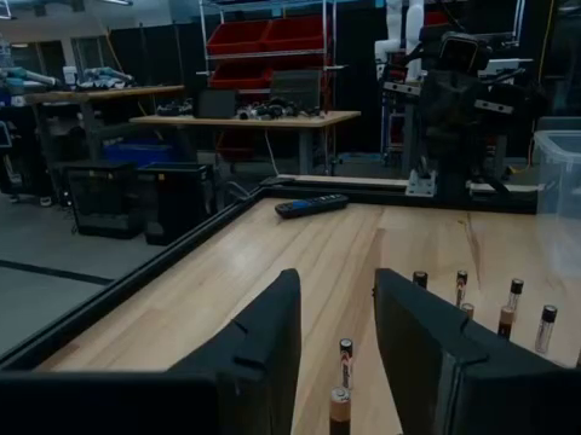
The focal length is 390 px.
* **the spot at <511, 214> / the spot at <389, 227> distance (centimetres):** 21.8
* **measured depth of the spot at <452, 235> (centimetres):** 58.7
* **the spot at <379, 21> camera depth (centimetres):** 343.8
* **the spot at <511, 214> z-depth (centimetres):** 65.6
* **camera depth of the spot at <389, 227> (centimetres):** 63.0
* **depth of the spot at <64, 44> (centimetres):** 499.4
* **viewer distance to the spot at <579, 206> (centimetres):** 42.6
